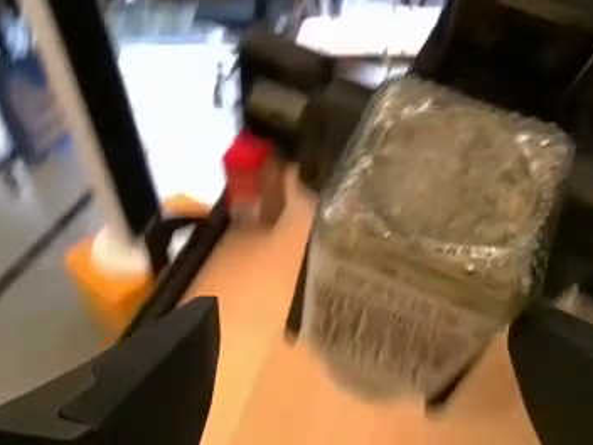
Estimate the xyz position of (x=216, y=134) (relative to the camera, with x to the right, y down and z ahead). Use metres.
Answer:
(-0.385, -0.424, 2.631)

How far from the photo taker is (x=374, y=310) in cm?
11.1

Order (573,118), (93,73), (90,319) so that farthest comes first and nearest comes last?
(90,319) > (93,73) > (573,118)

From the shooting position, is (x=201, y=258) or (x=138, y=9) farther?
(x=138, y=9)

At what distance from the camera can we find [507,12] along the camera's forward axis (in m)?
0.152

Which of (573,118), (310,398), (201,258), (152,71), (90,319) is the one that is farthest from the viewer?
(152,71)

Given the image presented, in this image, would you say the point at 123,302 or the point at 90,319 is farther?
the point at 90,319

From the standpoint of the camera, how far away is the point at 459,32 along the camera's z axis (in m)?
0.166

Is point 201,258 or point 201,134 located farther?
point 201,134

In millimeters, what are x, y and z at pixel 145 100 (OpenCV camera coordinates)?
(-848, -686, 3074)

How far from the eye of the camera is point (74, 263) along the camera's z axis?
5.028ft

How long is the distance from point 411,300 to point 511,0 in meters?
0.093

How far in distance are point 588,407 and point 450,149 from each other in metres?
0.057

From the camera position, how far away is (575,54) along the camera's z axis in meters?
0.157

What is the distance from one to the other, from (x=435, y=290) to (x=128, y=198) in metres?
1.409

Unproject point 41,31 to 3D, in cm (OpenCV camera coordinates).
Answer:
(-55.0, -41.1, 117.3)

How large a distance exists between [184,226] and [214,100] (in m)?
2.542

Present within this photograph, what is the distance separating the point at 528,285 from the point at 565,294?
0.289 feet

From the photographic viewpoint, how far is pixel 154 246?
547 millimetres

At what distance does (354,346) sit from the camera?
0.387ft

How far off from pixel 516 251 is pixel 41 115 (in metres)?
2.907

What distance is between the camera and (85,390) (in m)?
0.067

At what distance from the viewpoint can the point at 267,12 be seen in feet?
7.133
